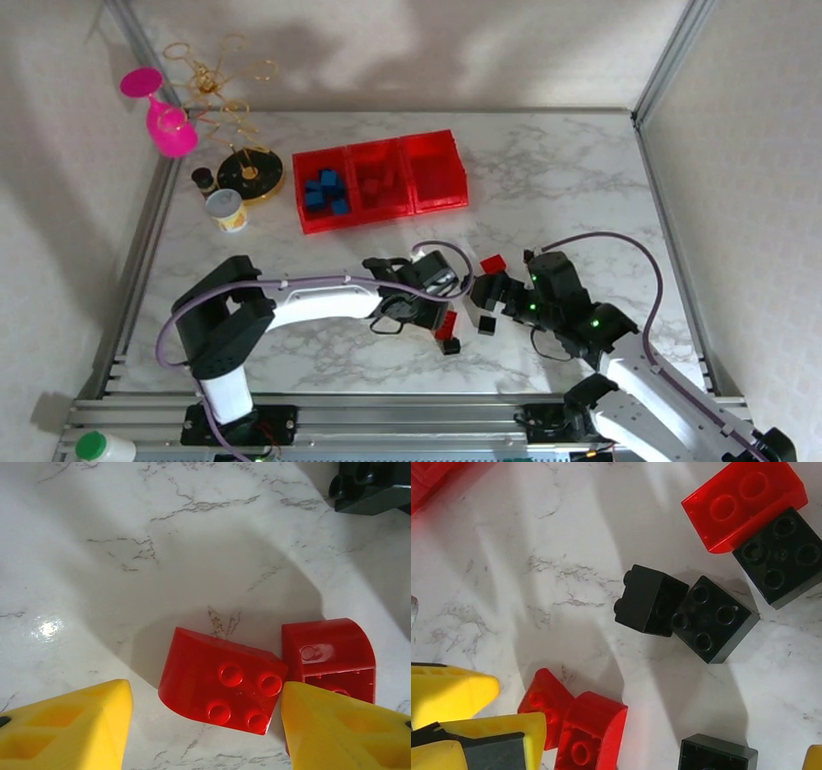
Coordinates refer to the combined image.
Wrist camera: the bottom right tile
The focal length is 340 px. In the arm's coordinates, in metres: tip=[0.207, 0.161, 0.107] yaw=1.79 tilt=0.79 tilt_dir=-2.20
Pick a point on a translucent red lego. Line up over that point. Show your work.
Translucent red lego: at (744, 493)
Going straight down, the gripper lands at: (741, 722)
Error right in the image ≈ 0.013 m
Error up in the image ≈ 0.107 m
Image right, in the arm's axes = (cos(yaw), sin(yaw)) = (cos(1.79), sin(1.79)) = (-0.217, 0.976)
Image up, in the arm's axes = (-sin(yaw), cos(yaw)) = (-0.976, -0.217)
Move = error right × image right + error up × image up = 0.013 × (-0.217, 0.976) + 0.107 × (-0.976, -0.217) = (-0.107, -0.011) m
Goal = tip + move = (0.207, 0.161) + (-0.107, -0.011) = (0.100, 0.150) m
Distance to move = √((-0.107)² + (-0.011)²) = 0.108 m
Lined up before the move (within 0.02 m)? 0.108 ≥ 0.02, so no
